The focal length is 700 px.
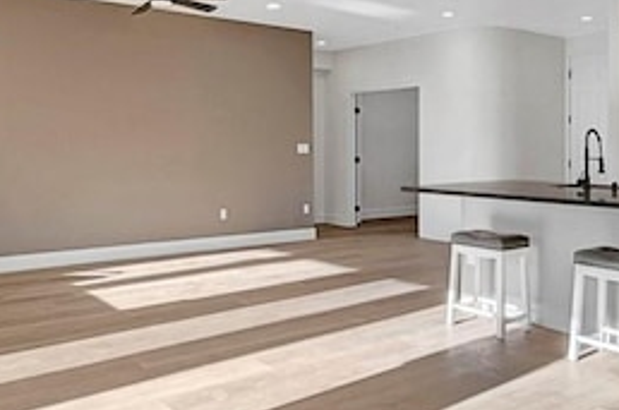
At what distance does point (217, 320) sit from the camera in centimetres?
502

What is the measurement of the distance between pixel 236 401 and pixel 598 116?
7269mm

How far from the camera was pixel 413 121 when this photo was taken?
38.4 feet

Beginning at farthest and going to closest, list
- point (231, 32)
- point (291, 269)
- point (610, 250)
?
point (231, 32) → point (291, 269) → point (610, 250)

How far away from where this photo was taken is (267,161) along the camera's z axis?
8.73 meters

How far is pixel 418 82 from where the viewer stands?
920 centimetres

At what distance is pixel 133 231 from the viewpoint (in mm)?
7752

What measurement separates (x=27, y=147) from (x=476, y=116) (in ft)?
16.6

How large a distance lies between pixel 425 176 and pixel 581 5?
307 cm

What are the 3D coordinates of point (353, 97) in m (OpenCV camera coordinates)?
(0.69, -1.64, 10.35)

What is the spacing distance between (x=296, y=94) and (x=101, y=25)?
2.57 meters

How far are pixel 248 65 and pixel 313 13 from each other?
115 centimetres

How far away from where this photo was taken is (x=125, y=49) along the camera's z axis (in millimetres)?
7579

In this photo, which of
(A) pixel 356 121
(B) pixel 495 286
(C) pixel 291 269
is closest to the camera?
(B) pixel 495 286

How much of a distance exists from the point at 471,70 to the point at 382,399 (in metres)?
5.99

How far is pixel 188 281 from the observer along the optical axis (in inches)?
251

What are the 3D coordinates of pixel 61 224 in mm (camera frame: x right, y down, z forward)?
(-2463, 158, 7311)

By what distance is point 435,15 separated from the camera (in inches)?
306

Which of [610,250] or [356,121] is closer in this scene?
[610,250]

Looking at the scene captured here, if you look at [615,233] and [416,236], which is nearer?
[615,233]

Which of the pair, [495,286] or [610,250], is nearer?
[610,250]

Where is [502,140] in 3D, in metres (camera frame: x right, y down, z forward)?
(2.44, -0.83, 8.59)

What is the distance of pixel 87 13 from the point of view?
287 inches
